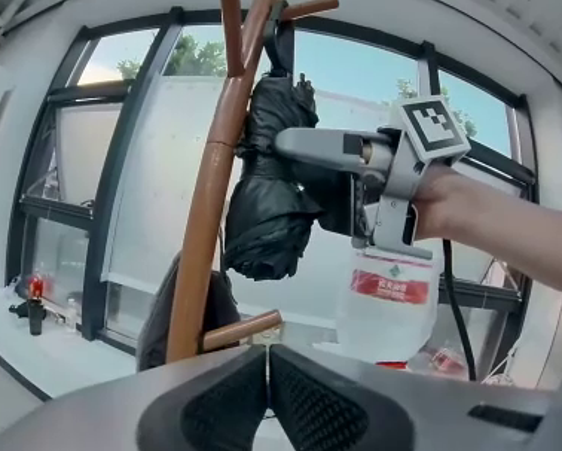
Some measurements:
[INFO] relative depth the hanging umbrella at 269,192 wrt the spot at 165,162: -89.2 cm
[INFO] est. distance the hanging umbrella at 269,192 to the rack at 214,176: 5.3 cm
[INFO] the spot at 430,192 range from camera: 18.9 cm
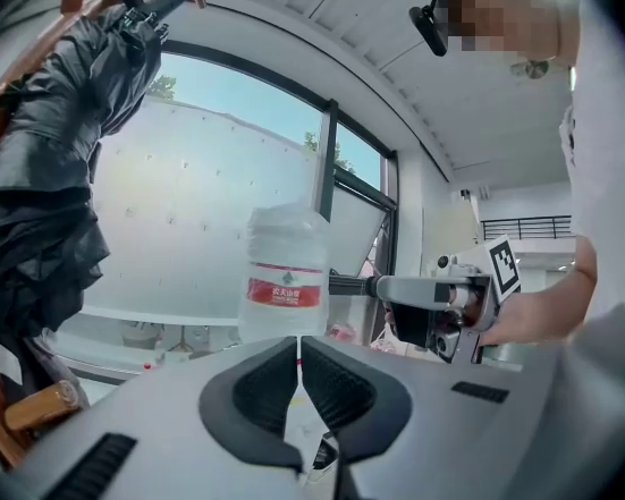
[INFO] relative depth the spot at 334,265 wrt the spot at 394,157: -33.8 cm
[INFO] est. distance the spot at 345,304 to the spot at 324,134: 150.0 cm
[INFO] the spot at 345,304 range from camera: 159.0 cm
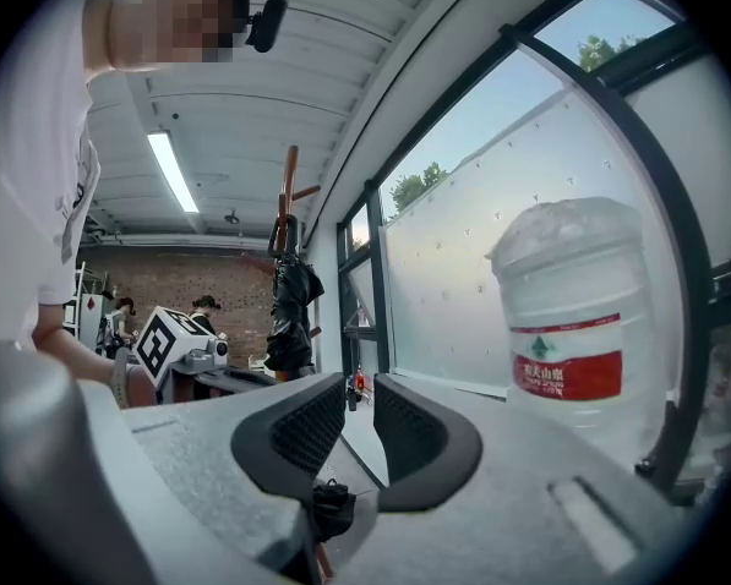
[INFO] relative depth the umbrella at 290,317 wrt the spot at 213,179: -122.0 cm
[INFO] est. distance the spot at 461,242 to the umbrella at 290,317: 94.3 cm
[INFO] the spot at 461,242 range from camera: 92.1 cm
